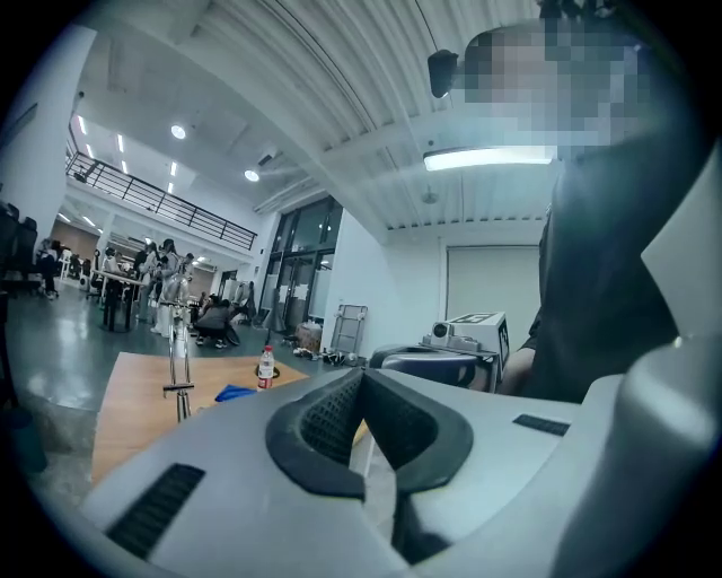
1. Is the camera more than 800 cm away from point (x=291, y=346)? Return a boolean.
False
2. Give the range difference of point (x=240, y=335) relative to point (x=513, y=221). Roughly is fine.
115 cm
3. Point (x=419, y=246) is less than 370 cm from camera, true? Return a boolean.
True
4. Give me the range from the camera to point (x=292, y=311). Roughly is fine.
475 cm
5. Which one is less deep in the scene, point (x=376, y=262) or point (x=310, y=142)?
Point (x=310, y=142)
